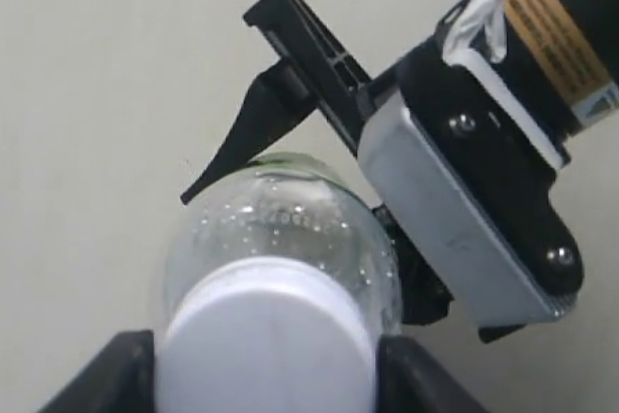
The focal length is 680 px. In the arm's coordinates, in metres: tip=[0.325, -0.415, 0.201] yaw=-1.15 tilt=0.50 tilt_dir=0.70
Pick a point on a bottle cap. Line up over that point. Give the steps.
Bottle cap: at (266, 394)
Where the gripper would land: (336, 320)
Gap right in the picture ≈ 0.002 m
Gap up in the picture ≈ 0.002 m
Picture right, in the arm's axes = (cos(yaw), sin(yaw)) = (cos(-1.15), sin(-1.15)) = (0.408, -0.913)
Picture up, in the arm's axes = (-sin(yaw), cos(yaw)) = (0.913, 0.408)
Move = gap right × picture right + gap up × picture up = 0.002 × (0.408, -0.913) + 0.002 × (0.913, 0.408) = (0.003, -0.001) m
Goal = tip + move = (0.325, -0.415) + (0.003, -0.001) = (0.328, -0.416) m
Length of the move = √(0.003² + (-0.001)²) = 0.003 m
Lined up before the move (within 0.02 m)? 0.003 < 0.02, so yes
